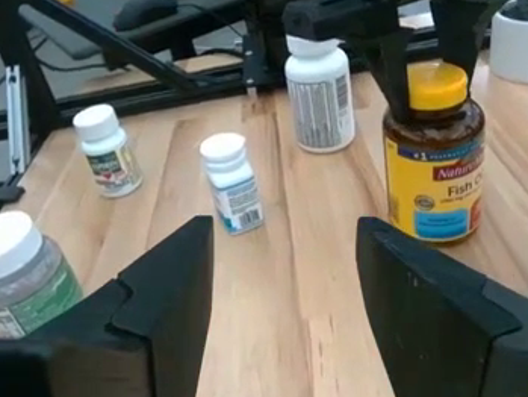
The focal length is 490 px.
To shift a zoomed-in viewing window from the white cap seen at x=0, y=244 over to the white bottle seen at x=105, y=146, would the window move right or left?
right
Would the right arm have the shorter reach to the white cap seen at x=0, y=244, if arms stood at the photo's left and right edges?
no
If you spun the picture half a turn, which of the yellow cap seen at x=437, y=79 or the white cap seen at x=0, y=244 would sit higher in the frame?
the white cap
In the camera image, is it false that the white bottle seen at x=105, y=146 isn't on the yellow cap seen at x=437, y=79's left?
yes
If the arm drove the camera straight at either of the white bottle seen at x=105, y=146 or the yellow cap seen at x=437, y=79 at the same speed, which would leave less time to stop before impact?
the yellow cap
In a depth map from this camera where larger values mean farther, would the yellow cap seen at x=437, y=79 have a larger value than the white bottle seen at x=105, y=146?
no
